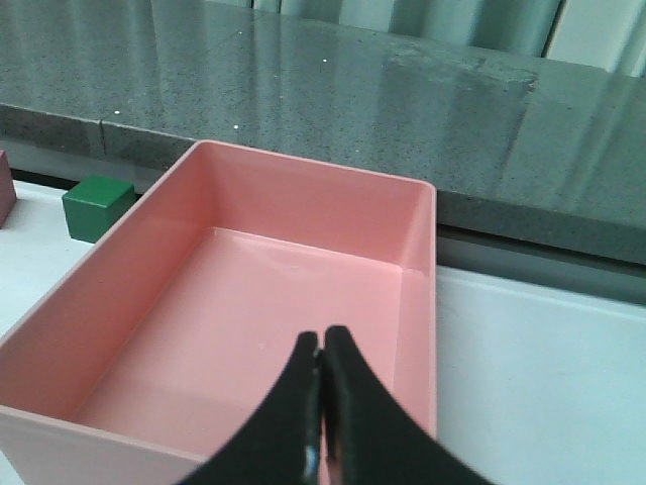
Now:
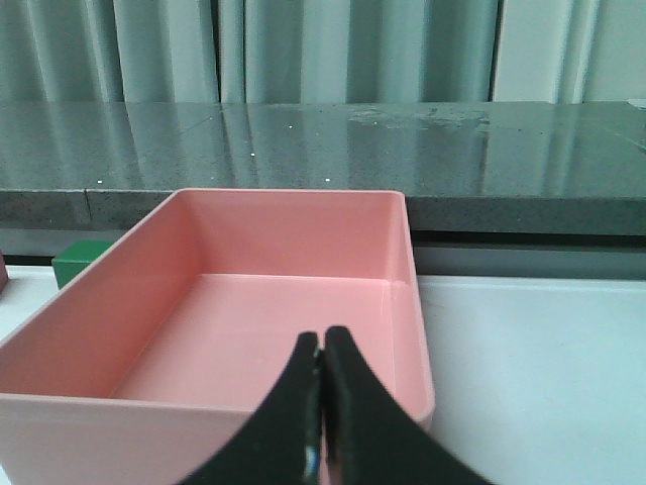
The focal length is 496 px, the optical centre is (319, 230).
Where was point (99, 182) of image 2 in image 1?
[116, 113]
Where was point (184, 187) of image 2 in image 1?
[205, 136]
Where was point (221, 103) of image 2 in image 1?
[253, 10]
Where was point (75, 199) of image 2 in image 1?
[89, 130]
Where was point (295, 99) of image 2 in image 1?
[333, 17]
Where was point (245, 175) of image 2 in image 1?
[271, 128]
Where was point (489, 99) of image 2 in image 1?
[544, 51]
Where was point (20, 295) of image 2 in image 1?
[26, 221]
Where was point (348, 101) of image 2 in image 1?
[391, 29]
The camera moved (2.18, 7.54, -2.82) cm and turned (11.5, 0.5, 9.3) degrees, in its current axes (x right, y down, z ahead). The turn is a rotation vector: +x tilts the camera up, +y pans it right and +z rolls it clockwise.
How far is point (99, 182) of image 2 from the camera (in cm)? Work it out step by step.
Same point in image 1: (116, 113)
Lens distortion: small
With the camera's turn undone = (116, 113) rotated by (-11.5, -0.5, -9.3) degrees = (107, 248)
Shift in y = 248 - 182 = 66 px
Pixels from centre = 248 - 230 = 18 px
Depth = (focal length * move down - pixels from centre * move ahead) / shift = (496 * 7.54 - 18 * (-2.82)) / 66 = (3739.84 - (-50.76)) / 66 = 3790.6 / 66 = 57.4 cm
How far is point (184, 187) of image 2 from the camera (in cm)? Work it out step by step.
Same point in image 1: (205, 136)
Lens distortion: small
With the camera's turn undone = (205, 136) rotated by (-11.5, -0.5, -9.3) degrees = (197, 256)
Shift in y = 256 - 187 = 69 px
Pixels from centre = 256 - 230 = 26 px
Depth = (focal length * move down - pixels from centre * move ahead) / shift = (496 * 7.54 - 26 * (-2.82)) / 69 = (3739.84 - (-73.32)) / 69 = 3813.16 / 69 = 55.3 cm
